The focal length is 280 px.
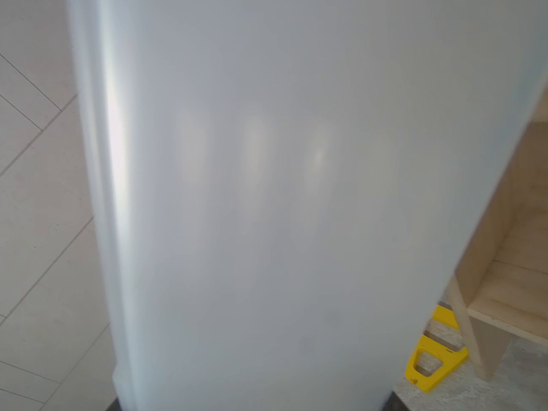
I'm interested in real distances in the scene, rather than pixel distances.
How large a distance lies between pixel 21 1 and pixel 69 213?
0.26 metres

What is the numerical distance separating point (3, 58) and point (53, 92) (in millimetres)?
59

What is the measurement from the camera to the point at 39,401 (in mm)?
439

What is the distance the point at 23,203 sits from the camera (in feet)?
1.28

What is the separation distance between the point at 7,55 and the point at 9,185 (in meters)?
0.16

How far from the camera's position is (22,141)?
37.9cm

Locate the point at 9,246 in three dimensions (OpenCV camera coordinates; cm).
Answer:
(-39.0, 5.6, 38.5)

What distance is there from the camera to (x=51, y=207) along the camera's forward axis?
41.1 cm

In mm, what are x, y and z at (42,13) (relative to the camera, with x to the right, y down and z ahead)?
(-307, -236, 373)

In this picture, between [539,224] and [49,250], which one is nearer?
[539,224]

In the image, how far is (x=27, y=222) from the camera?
1.294ft

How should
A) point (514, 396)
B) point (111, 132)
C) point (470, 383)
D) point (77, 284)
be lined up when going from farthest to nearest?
point (77, 284), point (470, 383), point (514, 396), point (111, 132)

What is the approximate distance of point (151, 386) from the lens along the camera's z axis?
6.6 cm

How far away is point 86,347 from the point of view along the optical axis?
1.552ft

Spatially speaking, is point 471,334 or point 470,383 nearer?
point 471,334

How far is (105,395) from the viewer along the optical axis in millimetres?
507

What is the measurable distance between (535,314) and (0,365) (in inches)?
27.05

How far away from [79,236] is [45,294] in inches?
3.99

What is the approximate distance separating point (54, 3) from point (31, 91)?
0.11 metres

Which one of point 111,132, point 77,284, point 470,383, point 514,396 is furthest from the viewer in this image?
point 77,284

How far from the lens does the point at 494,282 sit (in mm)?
282

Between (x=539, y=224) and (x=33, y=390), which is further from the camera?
(x=33, y=390)

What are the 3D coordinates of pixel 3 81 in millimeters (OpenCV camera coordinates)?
(-356, -151, 359)
